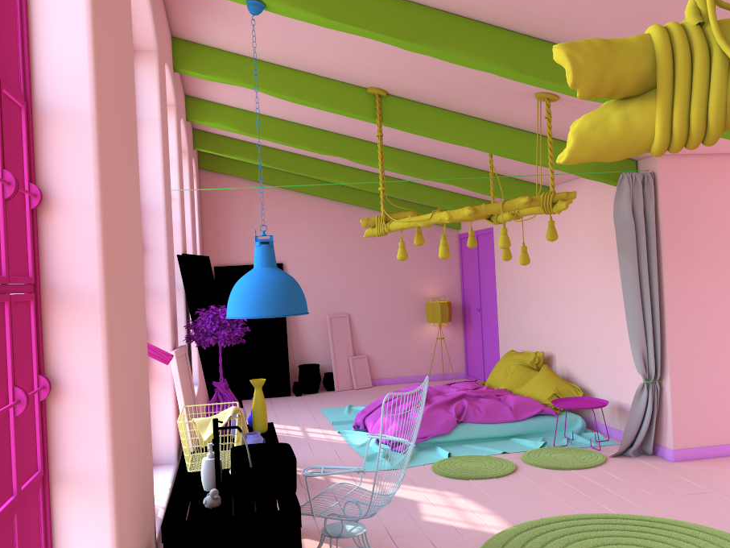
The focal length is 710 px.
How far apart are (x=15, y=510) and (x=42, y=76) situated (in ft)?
4.33

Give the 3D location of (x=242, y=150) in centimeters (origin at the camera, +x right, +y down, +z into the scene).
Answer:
(-176, -177, 1022)

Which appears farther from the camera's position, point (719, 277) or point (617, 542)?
point (719, 277)

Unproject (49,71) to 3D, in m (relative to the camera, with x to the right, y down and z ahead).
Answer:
(-1.01, -0.65, 2.28)

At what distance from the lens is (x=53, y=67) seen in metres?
2.28

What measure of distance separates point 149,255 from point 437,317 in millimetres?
7856

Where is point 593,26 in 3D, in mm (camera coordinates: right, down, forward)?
(1432, -1550, 4477)

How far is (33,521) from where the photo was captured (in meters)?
2.14

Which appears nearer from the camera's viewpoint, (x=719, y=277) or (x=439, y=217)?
(x=439, y=217)

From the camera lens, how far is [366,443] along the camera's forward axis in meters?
8.10

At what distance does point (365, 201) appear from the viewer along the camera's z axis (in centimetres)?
1231

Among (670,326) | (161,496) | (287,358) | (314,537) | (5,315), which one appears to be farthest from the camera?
(287,358)

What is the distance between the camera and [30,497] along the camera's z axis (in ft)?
6.94

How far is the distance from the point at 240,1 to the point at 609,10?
7.46ft

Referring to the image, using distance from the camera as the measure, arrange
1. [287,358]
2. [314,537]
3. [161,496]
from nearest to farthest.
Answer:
1. [161,496]
2. [314,537]
3. [287,358]

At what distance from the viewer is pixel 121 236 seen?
8.88 ft

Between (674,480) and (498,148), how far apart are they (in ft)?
11.1

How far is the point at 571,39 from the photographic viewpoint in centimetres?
473

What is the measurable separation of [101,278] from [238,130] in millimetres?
6367

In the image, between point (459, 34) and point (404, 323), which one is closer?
point (459, 34)

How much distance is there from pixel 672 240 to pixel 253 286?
14.6 ft

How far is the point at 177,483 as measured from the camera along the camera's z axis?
401 centimetres

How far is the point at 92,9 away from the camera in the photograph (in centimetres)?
231
